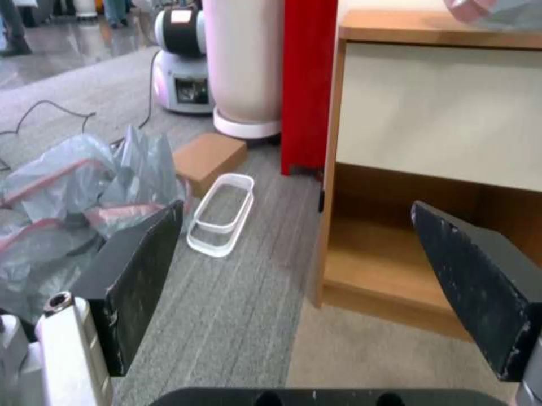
Query: Checking: how far is pixel 424,321 from my camera right now (millimeters)? A rough figure will do.
Result: 568
Query: Checking: how far is pixel 19,105 from my camera right now (millimeters)? A rough figure will do.
Result: 1712
Query: Checking: how far is pixel 502,171 from my camera right now (millimeters)? A rough figure will do.
Result: 414
